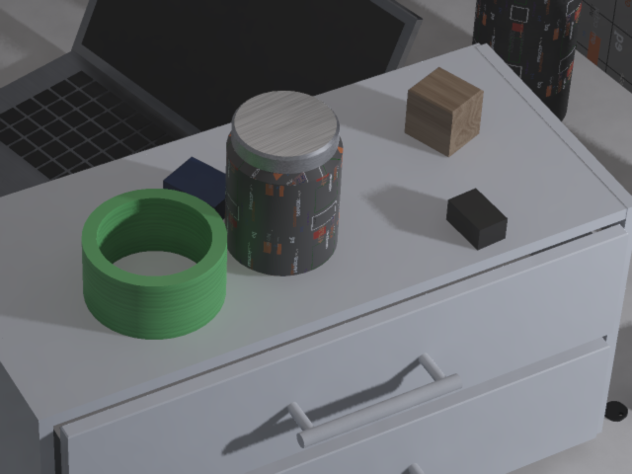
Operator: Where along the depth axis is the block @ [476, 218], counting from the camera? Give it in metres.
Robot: Around 1.76 metres.
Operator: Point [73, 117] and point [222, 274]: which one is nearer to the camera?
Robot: Point [222, 274].
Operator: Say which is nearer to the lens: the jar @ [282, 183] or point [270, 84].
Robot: The jar @ [282, 183].
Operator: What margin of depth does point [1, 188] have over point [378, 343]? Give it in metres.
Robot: Around 0.39 metres.
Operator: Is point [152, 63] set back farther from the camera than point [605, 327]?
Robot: Yes.
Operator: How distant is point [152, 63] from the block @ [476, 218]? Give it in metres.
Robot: Around 0.52 metres.
